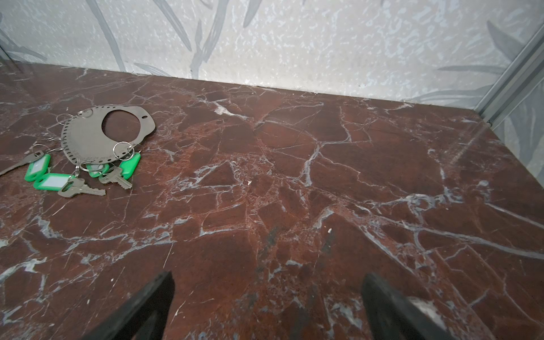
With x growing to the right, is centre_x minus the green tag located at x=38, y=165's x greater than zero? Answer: yes
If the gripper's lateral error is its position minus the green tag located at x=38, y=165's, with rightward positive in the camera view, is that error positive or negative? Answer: positive
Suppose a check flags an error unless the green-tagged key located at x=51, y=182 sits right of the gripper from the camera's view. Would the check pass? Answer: no
